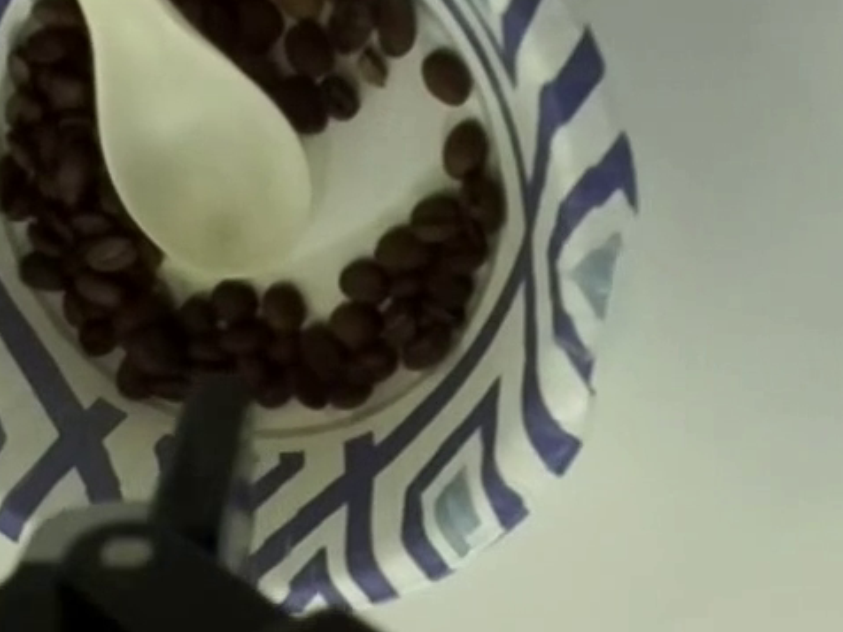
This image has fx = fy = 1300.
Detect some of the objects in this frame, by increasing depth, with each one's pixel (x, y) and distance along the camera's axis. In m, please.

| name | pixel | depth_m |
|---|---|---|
| brown coffee bean | [447, 77] | 0.222 |
| brown coffee bean | [484, 197] | 0.227 |
| brown coffee bean | [307, 50] | 0.228 |
| brown coffee bean | [397, 250] | 0.235 |
| brown coffee bean | [355, 324] | 0.243 |
| brown coffee bean | [282, 305] | 0.246 |
| brown coffee bean | [232, 301] | 0.249 |

